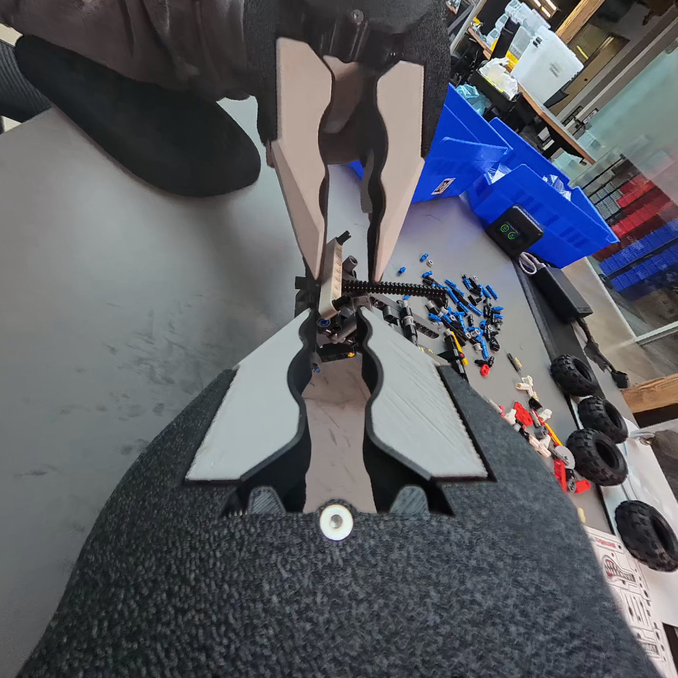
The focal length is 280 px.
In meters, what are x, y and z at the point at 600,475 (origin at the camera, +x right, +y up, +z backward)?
(0.258, -0.134, -0.281)

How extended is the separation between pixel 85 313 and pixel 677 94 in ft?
21.145

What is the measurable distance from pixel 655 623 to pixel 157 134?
0.577 metres

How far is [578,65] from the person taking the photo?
307.1 cm

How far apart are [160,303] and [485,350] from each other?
316mm

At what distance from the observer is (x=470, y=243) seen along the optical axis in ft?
1.532

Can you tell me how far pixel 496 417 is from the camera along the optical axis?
78 millimetres

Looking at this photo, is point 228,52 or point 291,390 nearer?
point 291,390

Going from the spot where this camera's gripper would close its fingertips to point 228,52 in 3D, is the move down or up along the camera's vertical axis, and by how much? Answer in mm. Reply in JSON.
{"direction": "up", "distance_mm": 181}

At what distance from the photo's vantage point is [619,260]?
12.601ft

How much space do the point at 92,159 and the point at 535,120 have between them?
3.748 metres

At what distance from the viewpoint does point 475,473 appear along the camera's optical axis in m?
0.064

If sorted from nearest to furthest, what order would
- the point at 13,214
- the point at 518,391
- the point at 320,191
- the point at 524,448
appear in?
the point at 524,448
the point at 320,191
the point at 13,214
the point at 518,391

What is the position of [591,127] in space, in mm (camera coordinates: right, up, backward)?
(4055, 3403, -4572)

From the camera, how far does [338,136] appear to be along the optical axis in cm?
18.3

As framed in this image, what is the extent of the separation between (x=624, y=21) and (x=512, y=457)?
8.118 meters

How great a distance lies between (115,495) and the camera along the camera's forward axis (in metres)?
0.061

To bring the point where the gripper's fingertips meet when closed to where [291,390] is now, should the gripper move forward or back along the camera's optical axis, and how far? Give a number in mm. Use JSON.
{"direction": "back", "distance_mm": 67}

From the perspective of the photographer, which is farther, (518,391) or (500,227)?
(500,227)

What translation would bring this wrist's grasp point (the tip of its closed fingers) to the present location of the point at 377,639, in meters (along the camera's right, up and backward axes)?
(0.005, -0.056, 0.113)

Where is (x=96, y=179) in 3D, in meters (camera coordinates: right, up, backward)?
(-0.172, 0.113, -0.202)

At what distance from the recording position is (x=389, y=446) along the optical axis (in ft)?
0.228

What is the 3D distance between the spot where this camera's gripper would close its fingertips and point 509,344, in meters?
0.305

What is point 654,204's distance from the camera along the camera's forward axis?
3609 millimetres

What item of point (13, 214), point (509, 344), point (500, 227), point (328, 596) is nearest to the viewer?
point (328, 596)

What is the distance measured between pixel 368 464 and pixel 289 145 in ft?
0.448

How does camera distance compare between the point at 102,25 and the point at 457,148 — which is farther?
the point at 457,148
